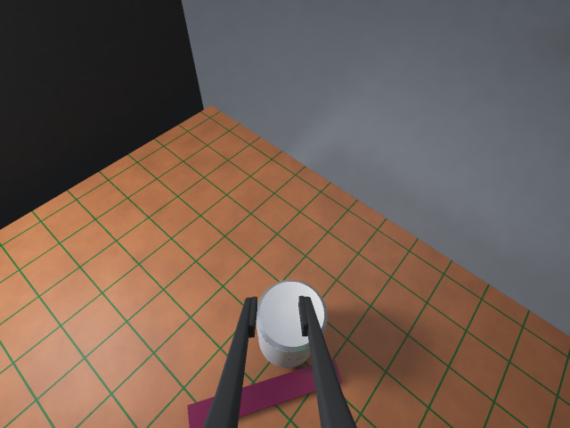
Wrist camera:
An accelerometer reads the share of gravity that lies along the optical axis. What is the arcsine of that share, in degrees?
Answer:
55°.
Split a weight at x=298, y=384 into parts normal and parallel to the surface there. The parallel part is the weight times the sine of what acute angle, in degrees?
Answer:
0°.
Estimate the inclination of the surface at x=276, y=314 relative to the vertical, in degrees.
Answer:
90°.
